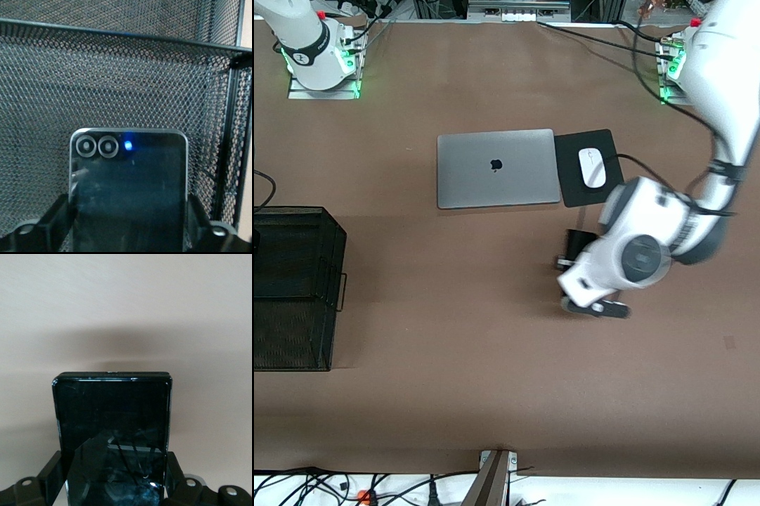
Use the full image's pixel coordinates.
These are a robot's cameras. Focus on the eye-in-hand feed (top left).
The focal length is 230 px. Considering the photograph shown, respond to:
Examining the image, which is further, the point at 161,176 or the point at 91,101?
the point at 91,101

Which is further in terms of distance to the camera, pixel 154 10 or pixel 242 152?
pixel 154 10

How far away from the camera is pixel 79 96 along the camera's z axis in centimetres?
27.3

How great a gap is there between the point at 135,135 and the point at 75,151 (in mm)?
38

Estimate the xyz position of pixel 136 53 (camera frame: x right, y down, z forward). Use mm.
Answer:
(7, -43, 137)

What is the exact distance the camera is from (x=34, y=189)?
286mm

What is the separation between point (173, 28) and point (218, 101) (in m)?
0.141

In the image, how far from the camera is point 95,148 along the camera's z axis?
0.467 feet

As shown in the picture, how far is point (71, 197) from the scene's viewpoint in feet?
0.477

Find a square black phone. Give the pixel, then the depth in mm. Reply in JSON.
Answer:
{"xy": [127, 194], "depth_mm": 143}

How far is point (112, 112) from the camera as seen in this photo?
10.79 inches

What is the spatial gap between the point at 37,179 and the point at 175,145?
0.205 m

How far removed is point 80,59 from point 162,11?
111mm

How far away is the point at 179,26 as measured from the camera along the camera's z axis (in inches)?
10.34

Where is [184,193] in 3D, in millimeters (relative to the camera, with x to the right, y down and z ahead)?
(36, 42, 140)

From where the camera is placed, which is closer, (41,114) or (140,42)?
(140,42)

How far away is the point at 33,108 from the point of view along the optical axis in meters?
0.278

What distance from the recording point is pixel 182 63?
0.880ft
